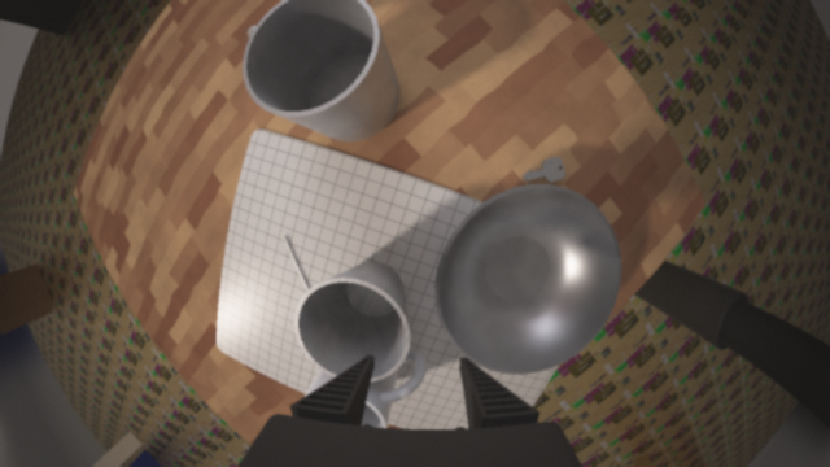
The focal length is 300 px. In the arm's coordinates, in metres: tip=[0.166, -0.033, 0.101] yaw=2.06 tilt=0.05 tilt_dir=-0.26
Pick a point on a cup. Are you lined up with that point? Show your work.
Cup: pixel (355, 321)
Where the gripper would land: (423, 295)
Offset right in the image ≈ -0.061 m
Offset up in the image ≈ -0.021 m
Image right, in the arm's axes = (cos(yaw), sin(yaw)) = (cos(2.06), sin(2.06)) = (-0.470, 0.883)
Image up, in the arm's axes = (-sin(yaw), cos(yaw)) = (-0.883, -0.470)
Move = offset right · image right + offset up · image up = -0.061 · (-0.470, 0.883) + (-0.021) · (-0.883, -0.470) = (0.047, -0.044) m
Target = tip + move = (0.166, -0.033) + (0.047, -0.044) = (0.213, -0.077) m
Length of the move = √(0.047² + (-0.044)²) = 0.064 m
Lined up (within 0.02 m)? 0.064 ≥ 0.02, so no
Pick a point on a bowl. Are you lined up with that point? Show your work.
Bowl: pixel (528, 279)
Where the gripper would land: (423, 295)
Offset right in the image ≈ 0.099 m
Offset up in the image ≈ 0.018 m
Image right, in the arm's axes = (cos(yaw), sin(yaw)) = (cos(2.06), sin(2.06)) = (-0.470, 0.883)
Image up, in the arm's axes = (-sin(yaw), cos(yaw)) = (-0.883, -0.470)
Move = offset right · image right + offset up · image up = 0.099 · (-0.470, 0.883) + 0.018 · (-0.883, -0.470) = (-0.062, 0.079) m
Target = tip + move = (0.166, -0.033) + (-0.062, 0.079) = (0.104, 0.046) m
Length of the move = √((-0.062)² + 0.079²) = 0.100 m
Lined up (within 0.02 m)? 0.100 ≥ 0.02, so no
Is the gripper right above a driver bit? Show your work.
Driver bit: pixel (296, 263)
Where the gripper would land: (423, 295)
Offset right in the image ≈ -0.125 m
Offset up in the image ≈ 0.027 m
Image right, in the arm's axes = (cos(yaw), sin(yaw)) = (cos(2.06), sin(2.06)) = (-0.470, 0.883)
Image up, in the arm's axes = (-sin(yaw), cos(yaw)) = (-0.883, -0.470)
Move = offset right · image right + offset up · image up = -0.125 · (-0.470, 0.883) + 0.027 · (-0.883, -0.470) = (0.035, -0.123) m
Target = tip + move = (0.166, -0.033) + (0.035, -0.123) = (0.201, -0.156) m
Length of the move = √(0.035² + (-0.123)²) = 0.128 m
Lined up (within 0.02 m)? 0.128 ≥ 0.02, so no
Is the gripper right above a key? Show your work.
Key: pixel (547, 170)
Where the gripper would land: (423, 295)
Offset right in the image ≈ 0.113 m
Offset up in the image ≈ 0.120 m
Image right, in the arm's axes = (cos(yaw), sin(yaw)) = (cos(2.06), sin(2.06)) = (-0.470, 0.883)
Image up, in the arm's axes = (-sin(yaw), cos(yaw)) = (-0.883, -0.470)
Move = offset right · image right + offset up · image up = 0.113 · (-0.470, 0.883) + 0.120 · (-0.883, -0.470) = (-0.159, 0.043) m
Target = tip + move = (0.166, -0.033) + (-0.159, 0.043) = (0.007, 0.010) m
Length of the move = √((-0.159)² + 0.043²) = 0.165 m
Lined up (within 0.02 m)? 0.165 ≥ 0.02, so no
